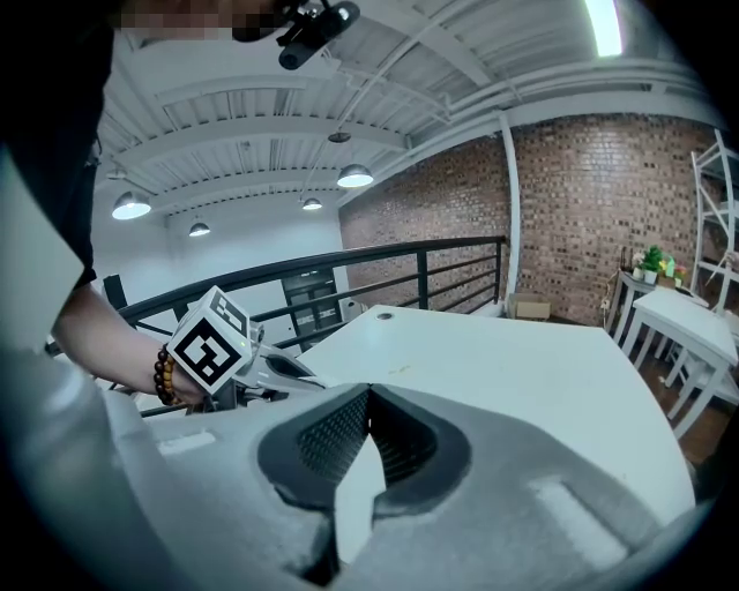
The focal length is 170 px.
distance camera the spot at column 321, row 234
About 549.7 centimetres.
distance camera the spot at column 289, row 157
About 272.3 centimetres.
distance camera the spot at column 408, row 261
About 357.2 centimetres.
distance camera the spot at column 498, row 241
About 175.8 centimetres.
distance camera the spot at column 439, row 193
About 246.3 centimetres.
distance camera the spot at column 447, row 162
About 213.7 centimetres.
